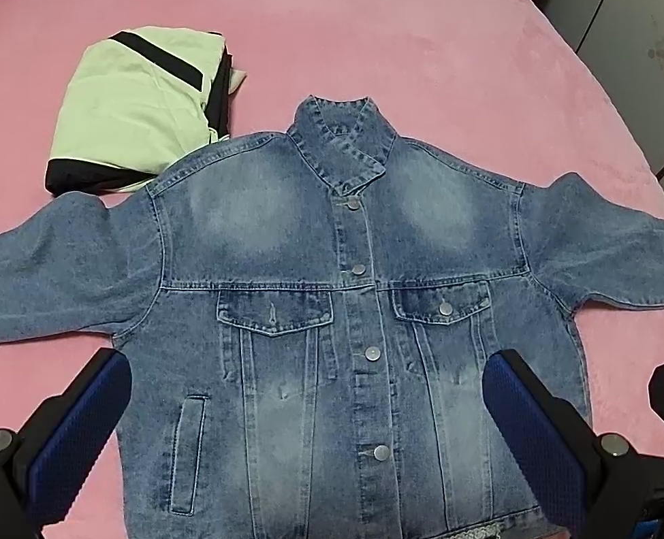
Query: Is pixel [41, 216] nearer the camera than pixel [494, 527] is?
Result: No
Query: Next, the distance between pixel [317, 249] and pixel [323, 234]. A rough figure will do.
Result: Taking depth into account, pixel [317, 249] and pixel [323, 234] are 2 cm apart.
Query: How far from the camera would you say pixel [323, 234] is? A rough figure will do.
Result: The photo places pixel [323, 234] at a depth of 53 cm.
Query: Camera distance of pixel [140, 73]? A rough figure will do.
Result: The z-distance from the camera to pixel [140, 73] is 58 cm.
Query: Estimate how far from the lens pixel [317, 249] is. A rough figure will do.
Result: The scene depth at pixel [317, 249] is 52 cm.
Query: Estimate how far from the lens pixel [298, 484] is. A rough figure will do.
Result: Pixel [298, 484] has a depth from the camera of 39 cm.
